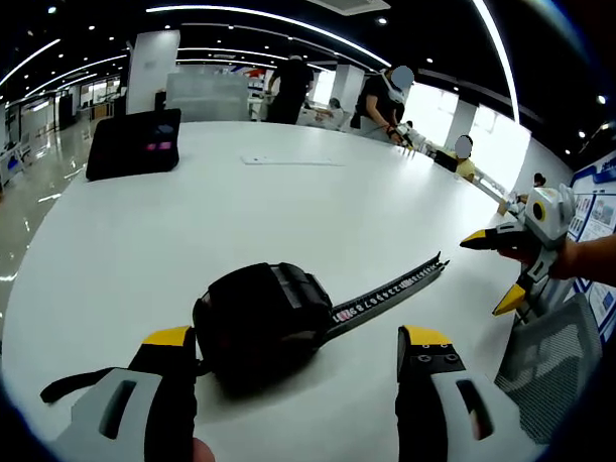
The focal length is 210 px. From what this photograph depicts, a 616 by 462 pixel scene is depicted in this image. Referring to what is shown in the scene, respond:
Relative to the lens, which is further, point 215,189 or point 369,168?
point 369,168

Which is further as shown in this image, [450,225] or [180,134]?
[180,134]

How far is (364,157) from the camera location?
2.643 feet

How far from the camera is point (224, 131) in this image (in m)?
0.724

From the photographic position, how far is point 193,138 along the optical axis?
0.595 meters

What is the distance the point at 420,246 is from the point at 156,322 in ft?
1.315

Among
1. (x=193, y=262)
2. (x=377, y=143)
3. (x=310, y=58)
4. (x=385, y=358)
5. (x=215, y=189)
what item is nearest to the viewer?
(x=385, y=358)

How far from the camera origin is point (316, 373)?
14.9cm

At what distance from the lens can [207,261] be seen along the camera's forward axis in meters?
0.219

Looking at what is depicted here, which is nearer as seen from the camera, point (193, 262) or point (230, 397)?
point (230, 397)

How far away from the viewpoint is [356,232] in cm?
33.3

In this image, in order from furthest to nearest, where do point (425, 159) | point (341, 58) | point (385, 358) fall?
1. point (341, 58)
2. point (425, 159)
3. point (385, 358)

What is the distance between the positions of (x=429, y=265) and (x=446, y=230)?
23.0cm

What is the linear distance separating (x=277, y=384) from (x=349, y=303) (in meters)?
0.104

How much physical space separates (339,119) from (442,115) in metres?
3.861

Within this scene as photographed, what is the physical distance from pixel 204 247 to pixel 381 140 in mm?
1628

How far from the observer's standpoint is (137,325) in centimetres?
13.4

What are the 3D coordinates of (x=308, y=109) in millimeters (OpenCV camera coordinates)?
(6, -1830, 2854)

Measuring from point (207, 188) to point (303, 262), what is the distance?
0.230m

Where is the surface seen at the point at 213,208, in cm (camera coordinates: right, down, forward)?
(-14.4, -3.5, 30.3)

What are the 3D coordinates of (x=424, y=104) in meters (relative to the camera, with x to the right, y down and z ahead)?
(3.372, -3.627, 4.666)

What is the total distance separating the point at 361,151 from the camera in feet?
2.971

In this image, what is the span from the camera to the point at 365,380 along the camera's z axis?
149mm
